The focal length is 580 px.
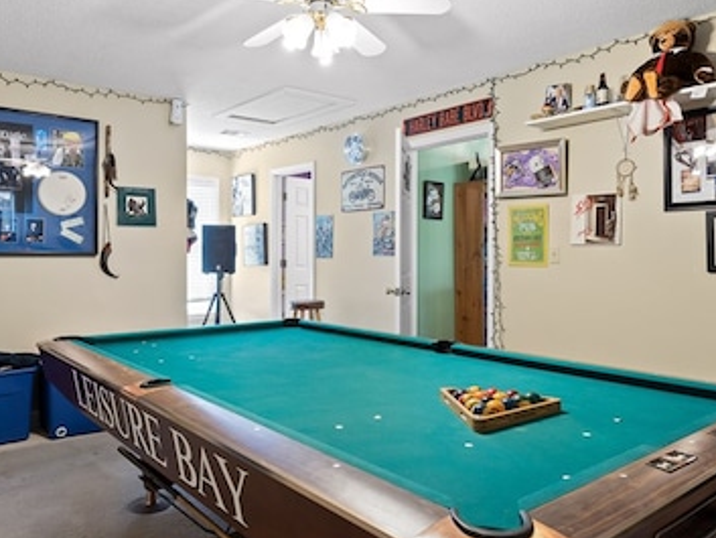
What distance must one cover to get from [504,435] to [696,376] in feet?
6.38

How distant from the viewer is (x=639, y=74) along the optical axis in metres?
2.78

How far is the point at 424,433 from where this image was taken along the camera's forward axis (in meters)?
1.36

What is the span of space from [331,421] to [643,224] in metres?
2.25

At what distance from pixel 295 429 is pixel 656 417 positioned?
2.97 ft

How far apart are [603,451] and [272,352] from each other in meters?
1.46

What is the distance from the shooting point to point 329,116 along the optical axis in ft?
15.6

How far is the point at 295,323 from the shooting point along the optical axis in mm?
3171

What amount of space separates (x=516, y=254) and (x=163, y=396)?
2.57 m

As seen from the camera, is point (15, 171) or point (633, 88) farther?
point (15, 171)

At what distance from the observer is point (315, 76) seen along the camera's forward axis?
12.1 feet

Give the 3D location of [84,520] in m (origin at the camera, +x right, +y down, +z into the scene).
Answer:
(-1.12, 1.03, 2.43)

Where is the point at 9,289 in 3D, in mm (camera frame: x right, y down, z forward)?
(-2204, 126, 3717)

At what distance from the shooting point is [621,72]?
9.93ft

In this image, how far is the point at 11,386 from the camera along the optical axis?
3.37 meters

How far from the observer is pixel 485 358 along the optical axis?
7.31 feet

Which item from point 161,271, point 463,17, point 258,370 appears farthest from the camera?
point 161,271

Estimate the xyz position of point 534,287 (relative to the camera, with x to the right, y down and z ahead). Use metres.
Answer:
(1.07, 0.11, 3.50)

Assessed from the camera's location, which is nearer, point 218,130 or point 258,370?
point 258,370

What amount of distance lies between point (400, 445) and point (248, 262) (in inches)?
207

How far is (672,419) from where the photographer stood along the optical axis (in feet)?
4.76

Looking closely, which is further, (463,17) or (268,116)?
(268,116)

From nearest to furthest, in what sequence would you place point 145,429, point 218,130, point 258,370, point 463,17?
point 145,429 → point 258,370 → point 463,17 → point 218,130
